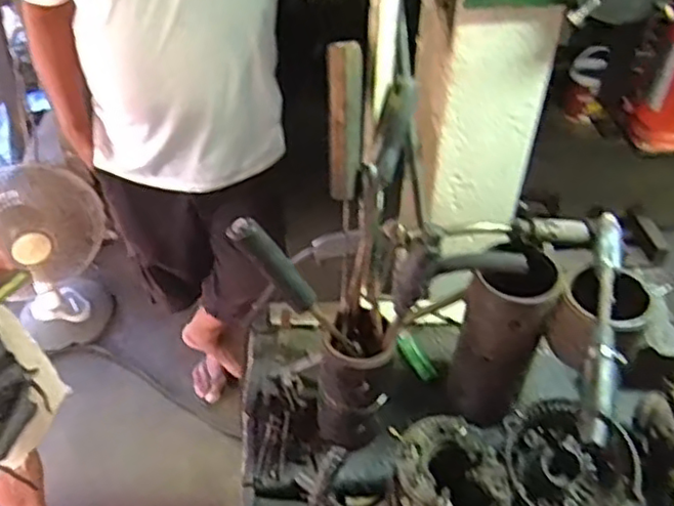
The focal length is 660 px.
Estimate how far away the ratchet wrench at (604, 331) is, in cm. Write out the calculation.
Edge pixels: (610, 212), (601, 445)
True size across the view ~ 22.5 cm
Apparent size = sqrt((610 - 601)**2 + (445 - 212)**2) = 233 px
Depth = focal length * true size / apparent size = 660 * 22.5 / 233 = 63.7 cm
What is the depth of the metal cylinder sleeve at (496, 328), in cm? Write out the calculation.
Edge pixels: (536, 250), (467, 421)
True size across the view ~ 21.1 cm
Apparent size = sqrt((536 - 467)**2 + (421 - 250)**2) = 184 px
Depth = focal length * true size / apparent size = 660 * 21.1 / 184 = 75.7 cm
